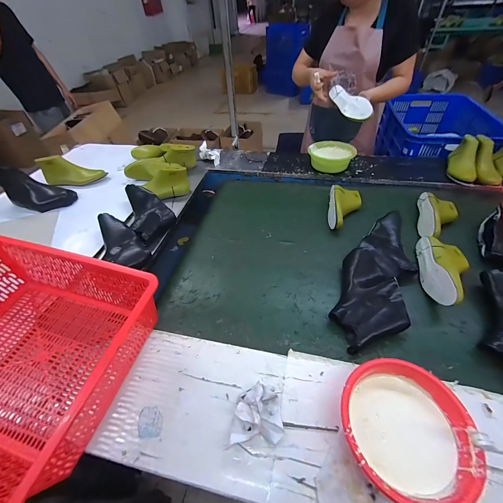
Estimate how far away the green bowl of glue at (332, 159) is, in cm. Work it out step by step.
Edge pixels: (308, 154), (357, 154)
True span ≈ 21.0 cm
Span in the image = 357 - 308 = 49 px
Focal length ≈ 240 px
Distance from the camera = focal length × true span / span in the image = 240 × 21.0 / 49 = 102.9 cm
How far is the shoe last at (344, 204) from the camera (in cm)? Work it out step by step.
Edge pixels: (336, 184), (336, 229)
True span ≈ 15.7 cm
Span in the image = 229 - 184 = 45 px
Distance from the camera = focal length × true span / span in the image = 240 × 15.7 / 45 = 83.7 cm
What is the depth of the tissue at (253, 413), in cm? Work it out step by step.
Edge pixels: (270, 384), (270, 444)
True span ≈ 10.8 cm
Span in the image = 444 - 384 = 60 px
Distance from the camera = focal length × true span / span in the image = 240 × 10.8 / 60 = 43.2 cm
